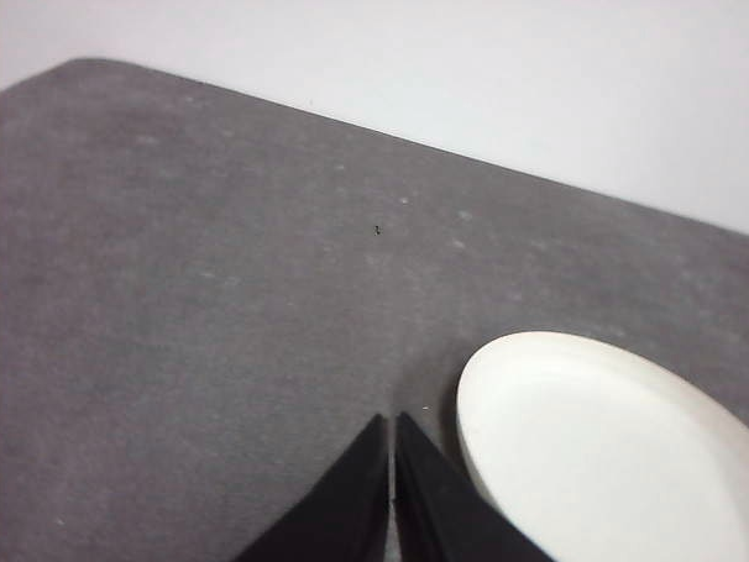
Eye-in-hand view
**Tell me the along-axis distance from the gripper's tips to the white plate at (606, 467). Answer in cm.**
Roughly 15.6 cm ahead of the tips.

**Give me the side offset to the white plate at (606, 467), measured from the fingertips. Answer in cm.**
My estimate is 11.8 cm right.

